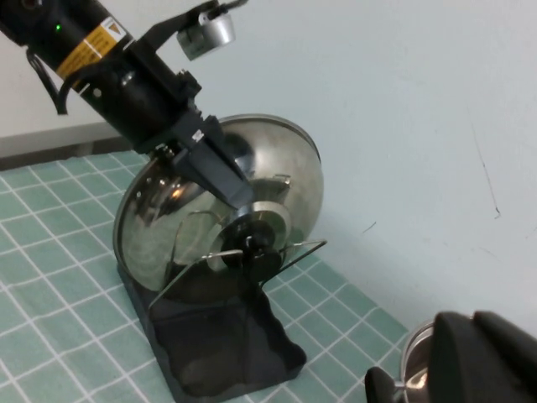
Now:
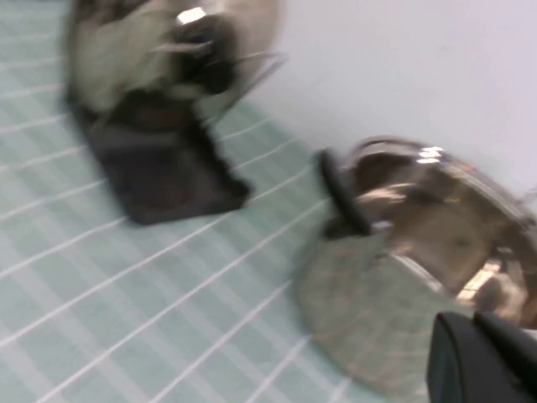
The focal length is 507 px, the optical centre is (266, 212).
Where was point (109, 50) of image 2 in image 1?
[159, 244]
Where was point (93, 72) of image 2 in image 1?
[144, 261]
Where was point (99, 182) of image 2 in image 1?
[148, 363]
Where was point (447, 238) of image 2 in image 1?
out of view
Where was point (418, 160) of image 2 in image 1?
hidden
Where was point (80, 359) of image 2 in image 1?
out of view
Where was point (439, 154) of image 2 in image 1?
hidden
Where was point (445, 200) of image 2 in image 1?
hidden
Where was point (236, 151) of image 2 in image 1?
[288, 304]
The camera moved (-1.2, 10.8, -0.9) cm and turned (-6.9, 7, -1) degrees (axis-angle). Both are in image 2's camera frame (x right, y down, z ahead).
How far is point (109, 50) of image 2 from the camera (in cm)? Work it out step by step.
In image 1: (159, 244)
Lens distortion: small
With the camera's turn undone = (159, 244) rotated by (6.9, -7, 1) degrees = (92, 180)
Parallax in y = 180 - 50 = 130 px
Pixels from centre = 180 - 212 = -32 px
Depth = (focal length · move down - pixels from centre · move ahead) / parallax = (507 · 10.8 - (-32) · (-0.9)) / 130 = (5475.6 - 28.8) / 130 = 5446.8 / 130 = 41.9 cm
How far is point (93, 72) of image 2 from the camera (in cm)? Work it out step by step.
In image 1: (144, 261)
Lens distortion: small
With the camera's turn undone = (144, 261) rotated by (6.9, -7, 1) degrees = (76, 198)
Parallax in y = 198 - 72 = 126 px
Pixels from centre = 198 - 212 = -14 px
Depth = (focal length · move down - pixels from centre · move ahead) / parallax = (507 · 10.8 - (-14) · (-0.9)) / 126 = (5475.6 - 12.6) / 126 = 5463 / 126 = 43.4 cm
